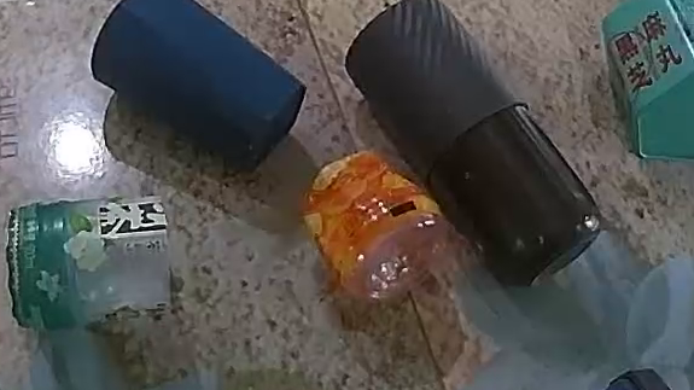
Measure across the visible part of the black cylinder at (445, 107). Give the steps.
Actual size ≈ 18.0 cm
Opposite edges: (377, 17), (565, 265)
Apparent size = sqrt((565 - 377)^2 + (265 - 17)^2) = 311 px
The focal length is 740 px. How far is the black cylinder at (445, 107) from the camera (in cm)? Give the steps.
Distance = focal length * actual size / apparent size = 740 * 18.0 / 311 = 42.8 cm
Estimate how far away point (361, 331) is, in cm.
39.3
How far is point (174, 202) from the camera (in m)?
0.43
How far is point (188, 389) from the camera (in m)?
0.36
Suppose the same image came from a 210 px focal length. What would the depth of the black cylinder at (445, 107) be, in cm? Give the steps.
Distance = focal length * actual size / apparent size = 210 * 18.0 / 311 = 12.2 cm
